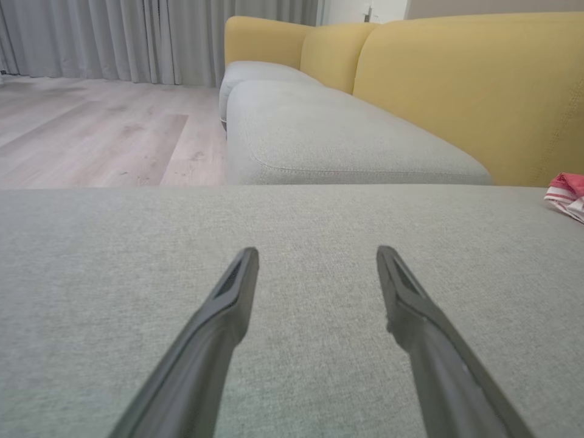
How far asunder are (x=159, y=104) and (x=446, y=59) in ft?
6.83

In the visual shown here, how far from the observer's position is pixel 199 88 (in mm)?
3100

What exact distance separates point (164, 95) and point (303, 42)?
1.25m

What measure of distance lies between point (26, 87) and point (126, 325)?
10.645ft

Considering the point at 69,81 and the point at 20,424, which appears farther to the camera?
the point at 69,81

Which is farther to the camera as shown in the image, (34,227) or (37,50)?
(37,50)

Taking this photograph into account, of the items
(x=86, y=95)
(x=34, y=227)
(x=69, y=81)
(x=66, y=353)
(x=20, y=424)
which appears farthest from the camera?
(x=69, y=81)

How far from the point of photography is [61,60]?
294.4 cm

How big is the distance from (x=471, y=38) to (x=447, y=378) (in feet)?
3.18

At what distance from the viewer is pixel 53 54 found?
9.544ft

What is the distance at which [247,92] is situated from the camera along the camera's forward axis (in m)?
1.07

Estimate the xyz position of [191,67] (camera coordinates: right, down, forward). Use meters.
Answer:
(-1.029, -1.563, 3.175)

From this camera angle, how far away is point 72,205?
26.7cm

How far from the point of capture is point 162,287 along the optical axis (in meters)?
0.18

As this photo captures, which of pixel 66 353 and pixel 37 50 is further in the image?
pixel 37 50

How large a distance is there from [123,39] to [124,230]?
3.54 metres

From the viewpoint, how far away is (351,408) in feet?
0.41

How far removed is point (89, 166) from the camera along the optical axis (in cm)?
124.8

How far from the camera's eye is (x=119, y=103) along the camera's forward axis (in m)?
2.26

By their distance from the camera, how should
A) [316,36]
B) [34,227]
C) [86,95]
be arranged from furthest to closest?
[86,95] > [316,36] > [34,227]

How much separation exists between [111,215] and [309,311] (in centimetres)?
18.8

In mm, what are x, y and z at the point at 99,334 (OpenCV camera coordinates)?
(-95, 57, 149)

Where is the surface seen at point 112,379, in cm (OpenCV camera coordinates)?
(-7.8, 7.0, 12.9)
